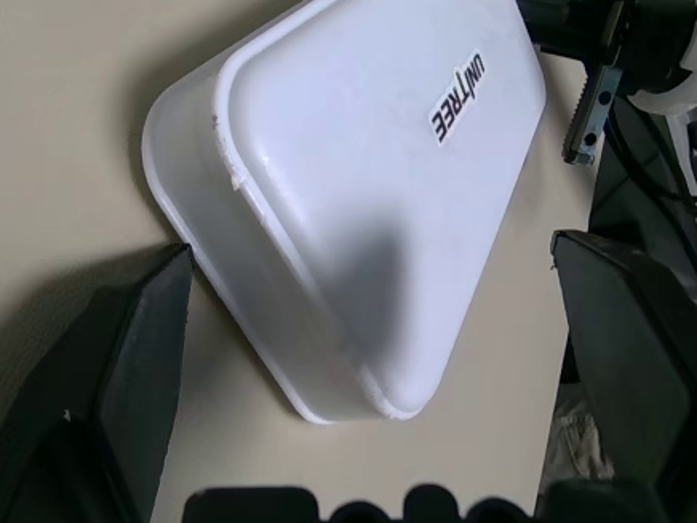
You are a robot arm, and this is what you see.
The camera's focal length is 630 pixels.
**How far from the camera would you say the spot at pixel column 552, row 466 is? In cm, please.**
27 cm

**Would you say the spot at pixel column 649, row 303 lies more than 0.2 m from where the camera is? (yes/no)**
no

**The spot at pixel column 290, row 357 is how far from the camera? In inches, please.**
5 in

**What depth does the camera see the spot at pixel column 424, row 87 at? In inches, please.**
7 in

